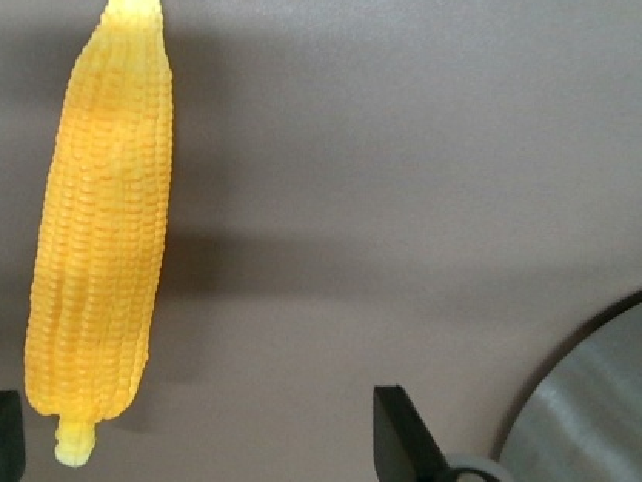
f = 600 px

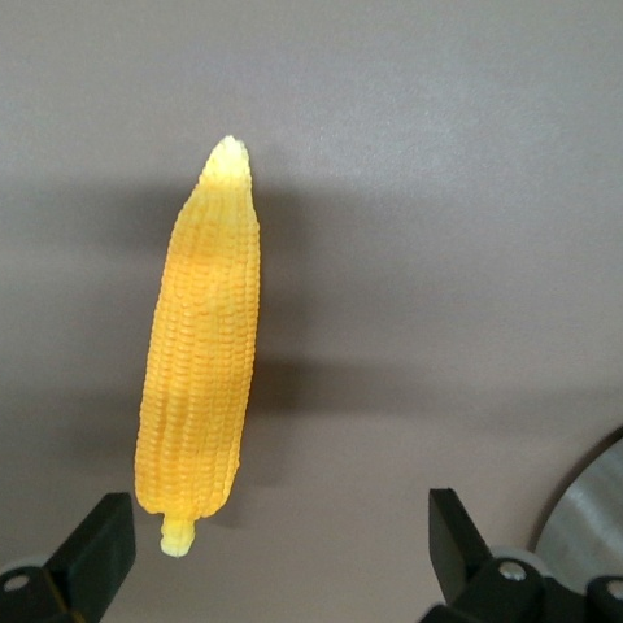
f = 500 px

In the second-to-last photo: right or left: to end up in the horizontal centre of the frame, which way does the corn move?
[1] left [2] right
2
